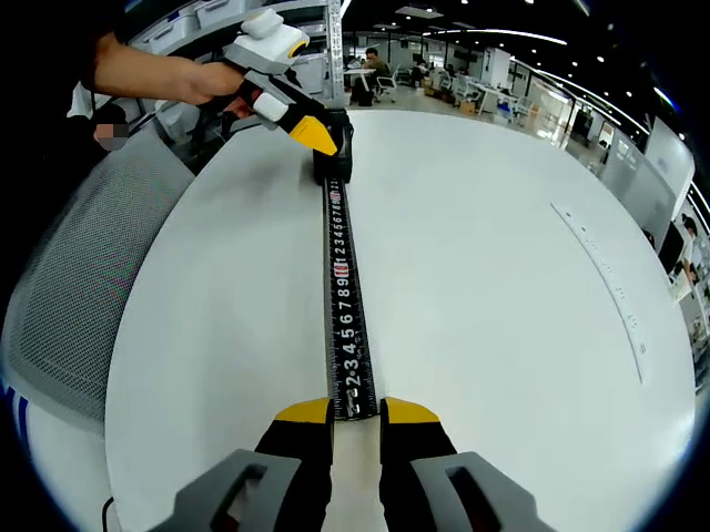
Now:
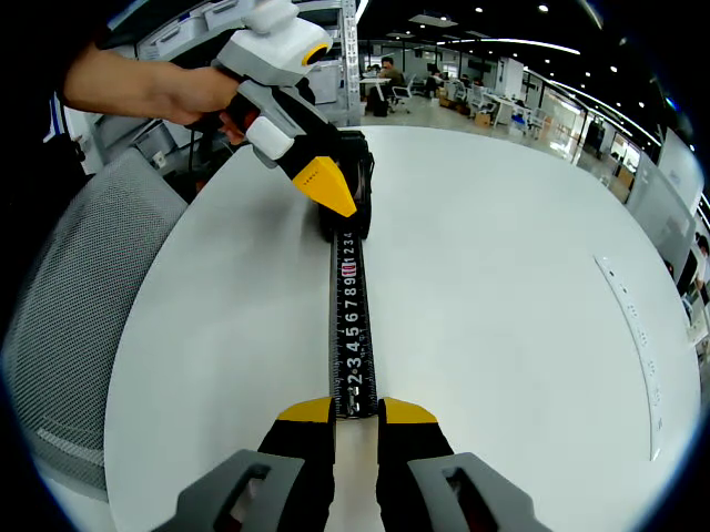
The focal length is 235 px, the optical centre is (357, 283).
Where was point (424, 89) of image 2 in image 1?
[409, 79]
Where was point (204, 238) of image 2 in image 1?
[215, 195]
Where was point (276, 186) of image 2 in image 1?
[272, 158]
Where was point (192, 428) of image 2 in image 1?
[203, 322]
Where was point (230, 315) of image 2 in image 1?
[242, 237]
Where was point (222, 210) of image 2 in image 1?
[229, 176]
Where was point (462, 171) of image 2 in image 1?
[430, 141]
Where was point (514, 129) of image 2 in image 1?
[499, 116]
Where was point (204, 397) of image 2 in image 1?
[217, 295]
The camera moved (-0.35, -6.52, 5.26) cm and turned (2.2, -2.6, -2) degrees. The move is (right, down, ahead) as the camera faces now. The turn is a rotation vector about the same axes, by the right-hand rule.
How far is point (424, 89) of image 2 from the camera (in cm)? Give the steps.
In image 1: (409, 79)
Lens distortion: too large to triangulate
Depth by eye ≈ 377.4 cm
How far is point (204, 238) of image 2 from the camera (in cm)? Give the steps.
In image 1: (215, 195)
Lens distortion: too large to triangulate
Depth by eye ≈ 22.5 cm
